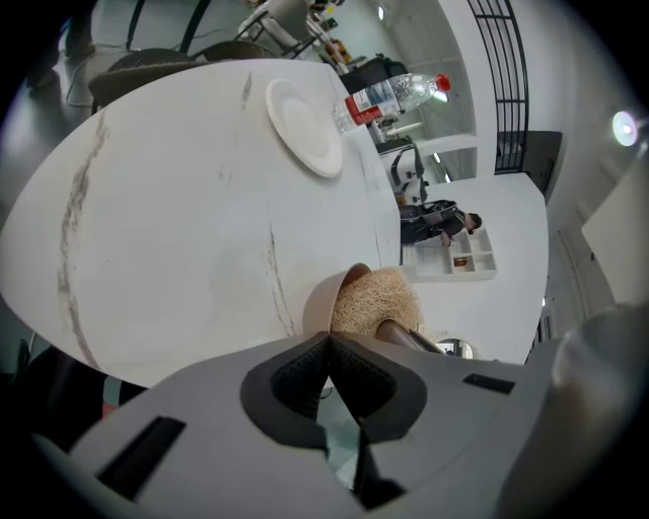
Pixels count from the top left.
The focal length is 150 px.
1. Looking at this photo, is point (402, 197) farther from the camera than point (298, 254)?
yes
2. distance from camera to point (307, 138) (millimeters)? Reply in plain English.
I'd say 172mm.
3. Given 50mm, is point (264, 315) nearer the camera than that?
no
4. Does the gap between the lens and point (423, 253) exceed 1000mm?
yes
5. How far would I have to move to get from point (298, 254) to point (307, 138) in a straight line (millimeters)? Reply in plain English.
roughly 157mm
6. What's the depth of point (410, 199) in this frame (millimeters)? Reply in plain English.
It's 2526mm away.
